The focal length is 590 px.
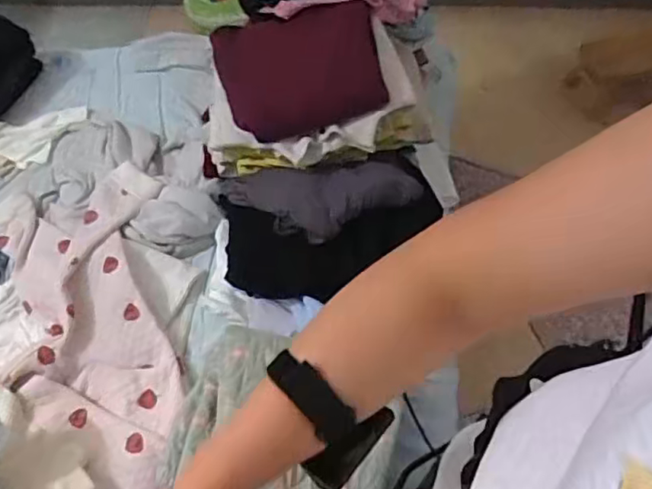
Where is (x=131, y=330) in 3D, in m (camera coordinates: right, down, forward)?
(-0.347, 0.154, 1.019)

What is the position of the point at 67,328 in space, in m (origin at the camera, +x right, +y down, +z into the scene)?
(-0.453, 0.148, 0.990)

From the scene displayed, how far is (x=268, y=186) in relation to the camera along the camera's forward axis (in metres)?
0.981

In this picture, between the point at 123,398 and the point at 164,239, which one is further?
the point at 164,239

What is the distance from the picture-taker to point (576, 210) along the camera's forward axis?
0.301 metres

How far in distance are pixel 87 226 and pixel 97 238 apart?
43mm

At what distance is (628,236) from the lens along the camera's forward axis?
289 millimetres

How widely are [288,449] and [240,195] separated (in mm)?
658

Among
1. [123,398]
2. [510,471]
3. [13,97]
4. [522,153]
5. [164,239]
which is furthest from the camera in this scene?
[522,153]

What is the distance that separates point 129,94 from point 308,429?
1.120m

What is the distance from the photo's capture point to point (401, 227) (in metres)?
0.986

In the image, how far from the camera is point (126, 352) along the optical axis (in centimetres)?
100.3

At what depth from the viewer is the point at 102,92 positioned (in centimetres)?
128.8

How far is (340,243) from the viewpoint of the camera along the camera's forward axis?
0.964m

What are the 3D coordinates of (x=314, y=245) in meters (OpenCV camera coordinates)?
(-0.022, 0.002, 0.960)

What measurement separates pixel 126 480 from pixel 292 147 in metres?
0.593

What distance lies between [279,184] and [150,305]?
32.5 centimetres

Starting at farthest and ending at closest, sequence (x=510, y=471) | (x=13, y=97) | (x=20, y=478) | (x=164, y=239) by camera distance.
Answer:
(x=13, y=97) → (x=164, y=239) → (x=20, y=478) → (x=510, y=471)

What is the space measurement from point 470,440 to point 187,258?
0.769 m

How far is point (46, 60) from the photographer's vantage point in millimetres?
1333

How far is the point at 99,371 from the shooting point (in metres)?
0.984

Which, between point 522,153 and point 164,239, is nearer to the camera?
point 164,239

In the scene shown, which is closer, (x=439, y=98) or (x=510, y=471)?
(x=510, y=471)
